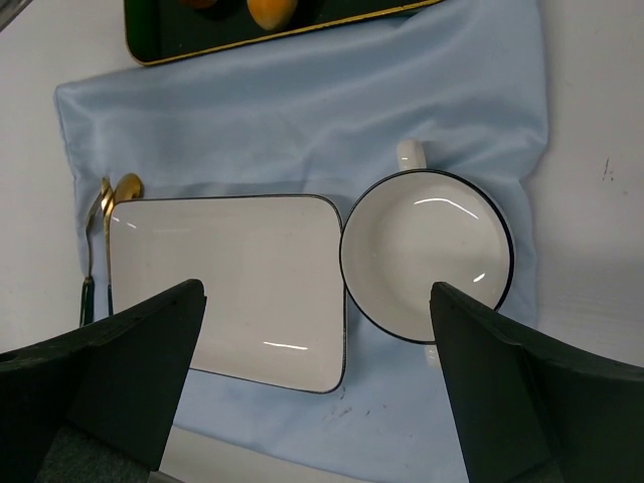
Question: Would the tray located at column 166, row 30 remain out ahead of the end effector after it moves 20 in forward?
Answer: No

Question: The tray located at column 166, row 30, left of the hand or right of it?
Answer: Hmm, left.

